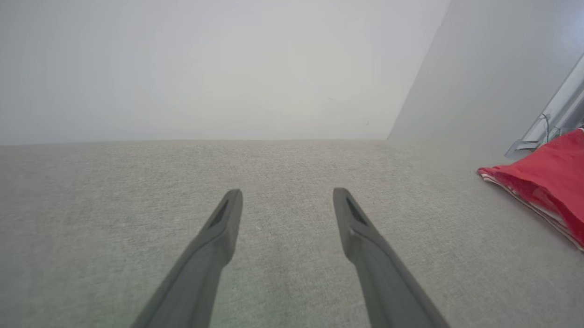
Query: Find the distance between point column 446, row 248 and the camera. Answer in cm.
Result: roughly 18.8 centimetres
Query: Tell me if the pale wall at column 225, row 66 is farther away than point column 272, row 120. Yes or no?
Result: no
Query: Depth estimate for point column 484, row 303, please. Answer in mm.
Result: roughly 158 millimetres
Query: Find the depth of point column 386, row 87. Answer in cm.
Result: roughly 60.5 centimetres
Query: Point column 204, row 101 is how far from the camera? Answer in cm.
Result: roughly 44.0 centimetres
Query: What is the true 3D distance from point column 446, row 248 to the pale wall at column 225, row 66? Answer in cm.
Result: roughly 42.4 centimetres
